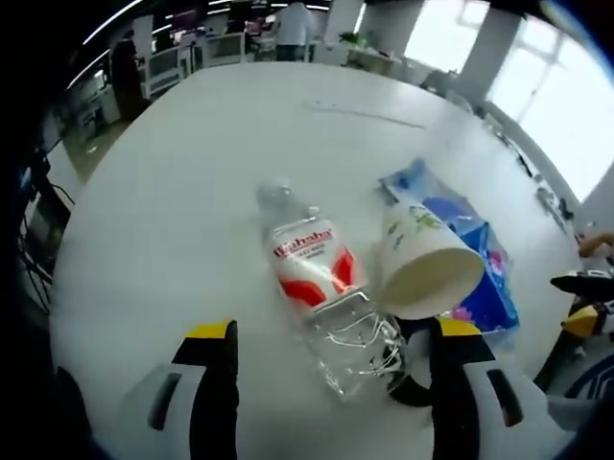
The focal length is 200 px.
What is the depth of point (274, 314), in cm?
14.3
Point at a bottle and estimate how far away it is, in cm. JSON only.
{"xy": [357, 345], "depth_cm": 14.1}
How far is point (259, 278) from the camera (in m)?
0.16
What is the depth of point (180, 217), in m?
0.17
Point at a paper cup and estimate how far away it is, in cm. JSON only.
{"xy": [432, 270], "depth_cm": 10.8}
